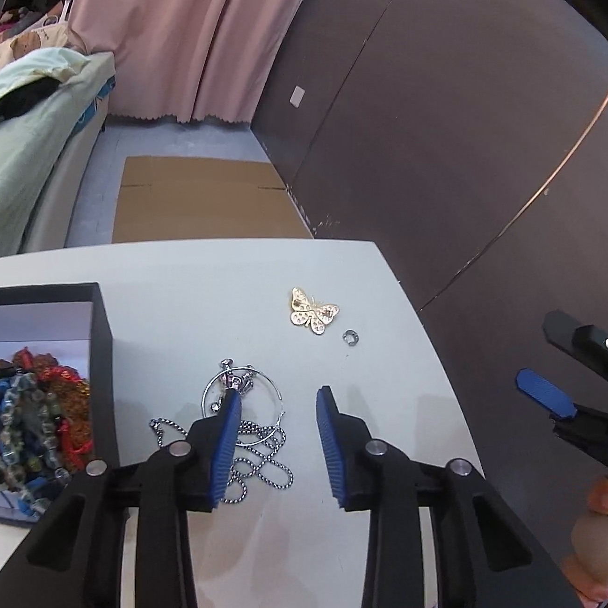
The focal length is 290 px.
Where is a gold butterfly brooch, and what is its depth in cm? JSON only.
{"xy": [307, 313], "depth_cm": 22.8}
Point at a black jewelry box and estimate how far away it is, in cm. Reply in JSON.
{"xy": [63, 322], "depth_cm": 13.2}
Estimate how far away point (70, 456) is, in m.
0.106
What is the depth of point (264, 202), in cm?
104.7
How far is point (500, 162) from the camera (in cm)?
39.0
